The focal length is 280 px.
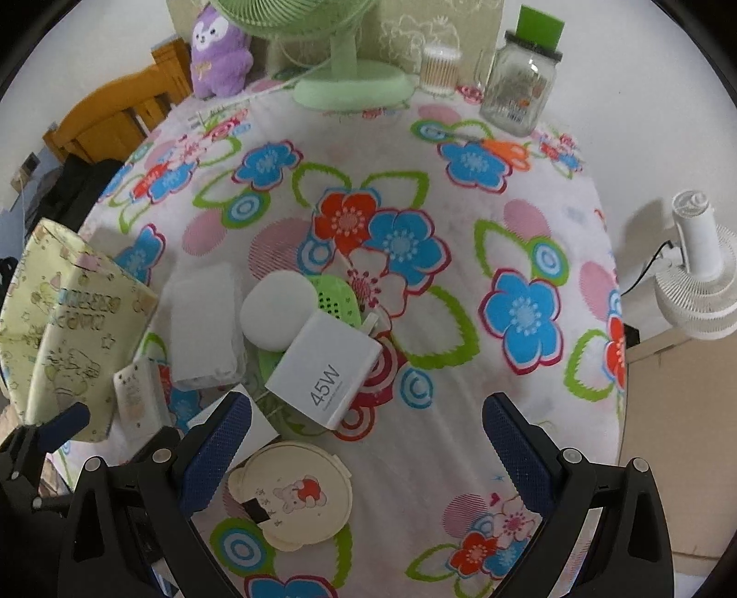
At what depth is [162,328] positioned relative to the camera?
7.79 inches

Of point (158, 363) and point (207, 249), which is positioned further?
point (207, 249)

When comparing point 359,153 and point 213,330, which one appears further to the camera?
point 359,153

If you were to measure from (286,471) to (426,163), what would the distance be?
0.293 metres

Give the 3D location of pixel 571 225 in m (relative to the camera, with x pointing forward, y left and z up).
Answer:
(0.230, -0.216, 0.094)

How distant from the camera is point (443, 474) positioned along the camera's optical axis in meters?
0.161

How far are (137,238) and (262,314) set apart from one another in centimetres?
21.5

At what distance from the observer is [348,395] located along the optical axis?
0.489ft

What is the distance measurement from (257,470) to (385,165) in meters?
0.281

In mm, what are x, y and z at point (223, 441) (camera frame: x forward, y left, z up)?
(84, 50, -45)

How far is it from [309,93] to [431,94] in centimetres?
17.4

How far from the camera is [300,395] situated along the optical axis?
5.81 inches

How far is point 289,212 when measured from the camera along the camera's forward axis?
0.765ft

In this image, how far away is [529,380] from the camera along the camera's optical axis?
0.592 ft

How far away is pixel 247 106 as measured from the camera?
315 millimetres

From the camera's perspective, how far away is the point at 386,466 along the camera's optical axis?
0.540 ft

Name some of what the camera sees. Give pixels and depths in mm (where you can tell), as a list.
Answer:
- purple plush (221, 55)
- green lid (540, 28)
- puck (277, 308): 176 mm
- green desk fan (350, 78): 293 mm
- charger (323, 368): 153 mm
- cream round mirror (295, 492)
